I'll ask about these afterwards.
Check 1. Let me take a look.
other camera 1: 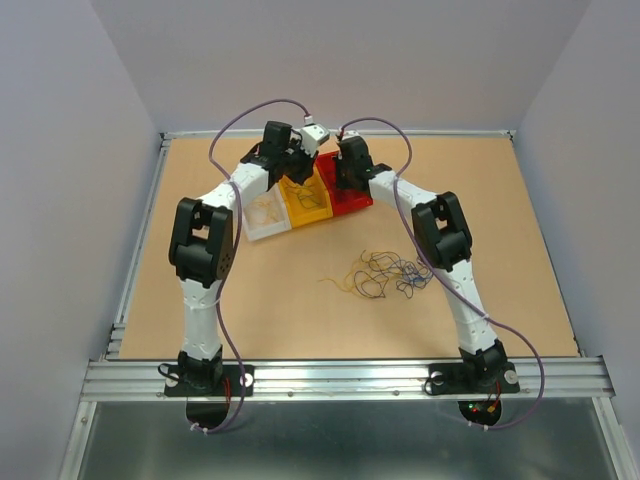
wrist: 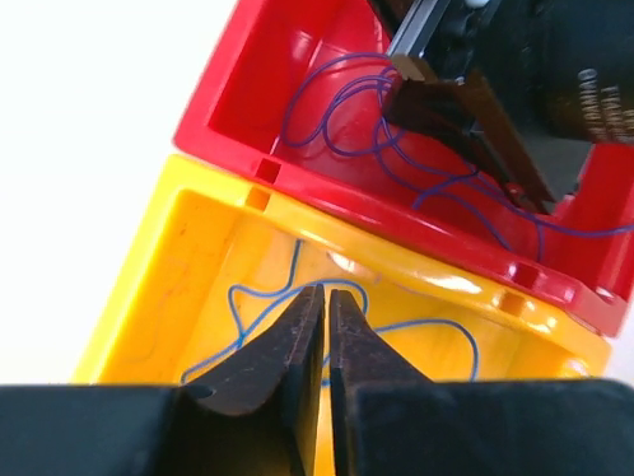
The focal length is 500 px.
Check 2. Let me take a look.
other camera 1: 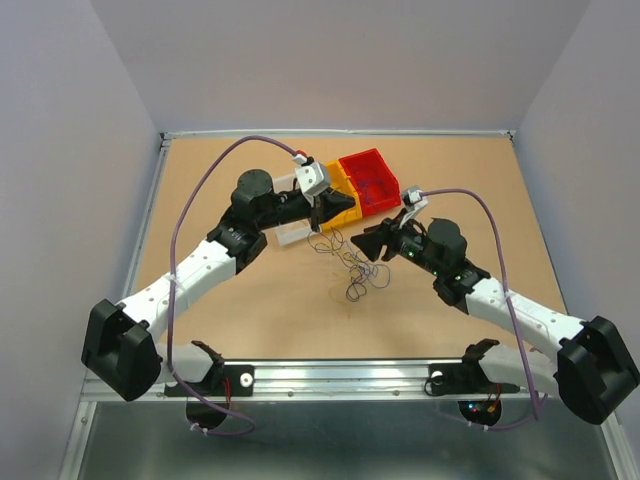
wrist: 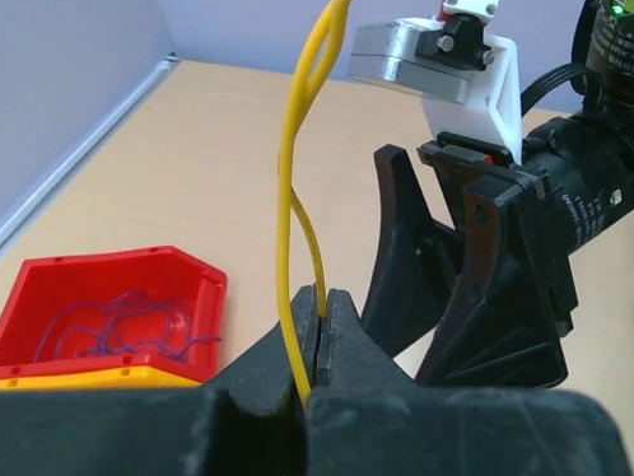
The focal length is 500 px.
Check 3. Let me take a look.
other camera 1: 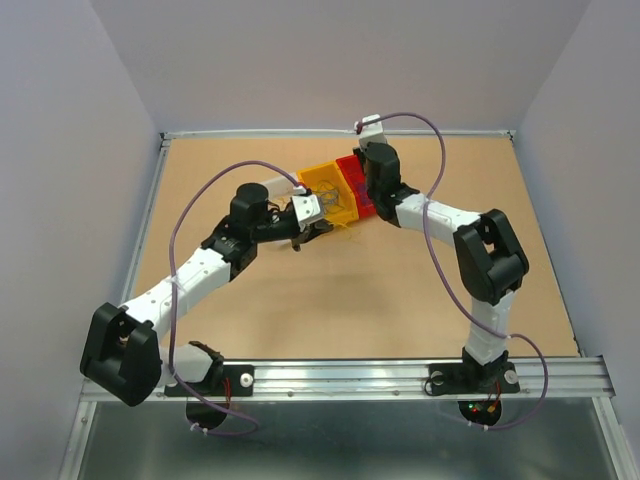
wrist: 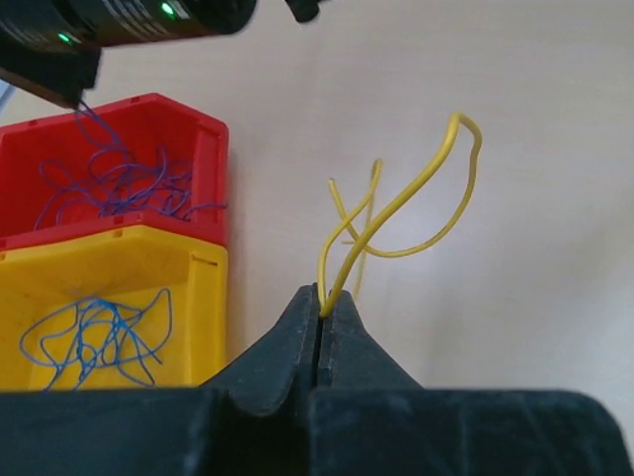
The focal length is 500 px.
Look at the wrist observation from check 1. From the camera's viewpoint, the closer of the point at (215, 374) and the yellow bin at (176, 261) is the point at (215, 374).
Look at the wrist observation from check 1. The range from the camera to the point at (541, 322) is 154mm.
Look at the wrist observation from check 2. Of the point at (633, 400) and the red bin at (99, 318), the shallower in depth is the point at (633, 400).
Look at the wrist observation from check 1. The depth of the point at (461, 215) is 230mm.
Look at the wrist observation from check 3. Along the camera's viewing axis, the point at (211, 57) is 522mm out.
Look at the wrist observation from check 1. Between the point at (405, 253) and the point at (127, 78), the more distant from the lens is the point at (127, 78).
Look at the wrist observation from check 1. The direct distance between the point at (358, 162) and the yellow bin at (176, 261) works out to 98mm.
